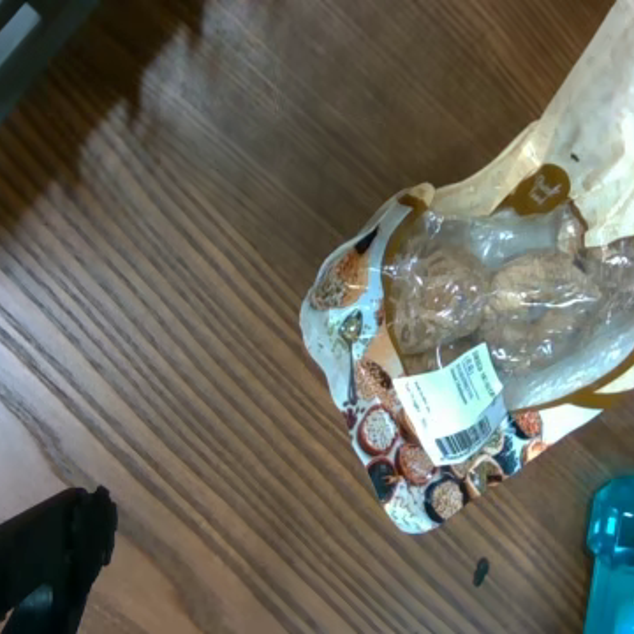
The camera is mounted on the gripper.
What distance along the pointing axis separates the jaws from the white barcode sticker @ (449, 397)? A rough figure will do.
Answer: Projected onto the approach axis, the distance from the fingertips to the white barcode sticker @ (449, 397) comes to 11 cm.
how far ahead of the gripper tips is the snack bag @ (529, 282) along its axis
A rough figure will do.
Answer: The axial distance from the jaws to the snack bag @ (529, 282) is 12 cm.
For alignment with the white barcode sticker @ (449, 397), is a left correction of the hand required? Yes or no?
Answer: No
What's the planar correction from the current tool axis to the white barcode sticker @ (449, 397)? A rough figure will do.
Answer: In the gripper's own frame, pointing the fingers straight at the white barcode sticker @ (449, 397) calls for a shift of 2 cm right and 5 cm down.
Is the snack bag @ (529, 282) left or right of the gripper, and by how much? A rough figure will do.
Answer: For the fingers to line up with the snack bag @ (529, 282), the hand should shift 5 cm right.
